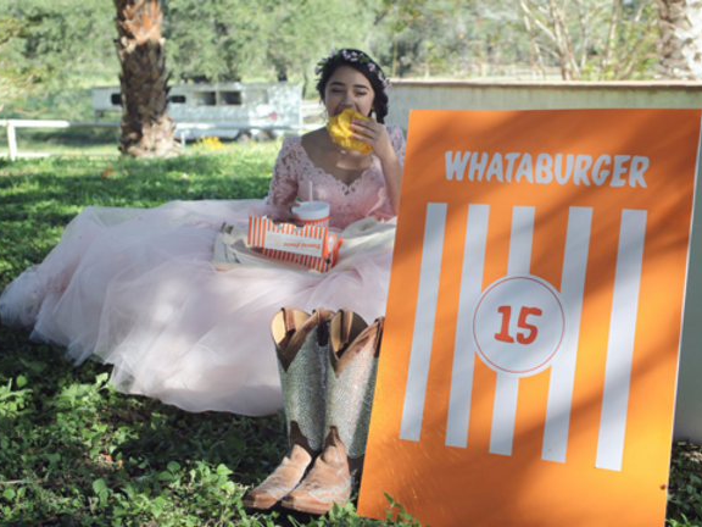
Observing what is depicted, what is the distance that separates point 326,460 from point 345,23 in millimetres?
25253

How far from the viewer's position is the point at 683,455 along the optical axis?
8.52 feet

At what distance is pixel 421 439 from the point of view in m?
2.19

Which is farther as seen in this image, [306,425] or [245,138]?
[245,138]

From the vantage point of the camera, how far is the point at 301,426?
2.39 meters

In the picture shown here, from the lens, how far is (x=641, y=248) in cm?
205

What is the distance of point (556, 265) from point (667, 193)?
33 centimetres

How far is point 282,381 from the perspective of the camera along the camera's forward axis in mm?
2436

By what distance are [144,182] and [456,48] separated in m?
11.6

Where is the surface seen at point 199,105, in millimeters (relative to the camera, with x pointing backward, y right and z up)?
(-28180, -5298, 5511)

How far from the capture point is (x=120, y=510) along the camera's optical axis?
226 cm

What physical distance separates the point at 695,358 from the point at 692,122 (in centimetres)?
78

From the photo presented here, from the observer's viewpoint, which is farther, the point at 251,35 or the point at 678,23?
the point at 251,35

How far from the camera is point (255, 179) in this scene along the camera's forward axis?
8.55 meters

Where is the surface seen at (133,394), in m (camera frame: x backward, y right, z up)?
(-3.20, -0.86, -0.52)

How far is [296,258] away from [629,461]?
1835mm

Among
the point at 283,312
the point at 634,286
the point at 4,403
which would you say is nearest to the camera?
the point at 634,286

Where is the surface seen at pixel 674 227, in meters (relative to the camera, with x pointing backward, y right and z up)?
(-2.02, 0.81, 0.09)

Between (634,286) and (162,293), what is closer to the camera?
(634,286)

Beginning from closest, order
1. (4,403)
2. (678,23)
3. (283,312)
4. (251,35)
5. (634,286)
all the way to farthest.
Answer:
(634,286) → (283,312) → (4,403) → (678,23) → (251,35)

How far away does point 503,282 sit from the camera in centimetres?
216

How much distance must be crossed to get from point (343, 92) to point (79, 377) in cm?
170

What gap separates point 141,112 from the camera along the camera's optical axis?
445 inches
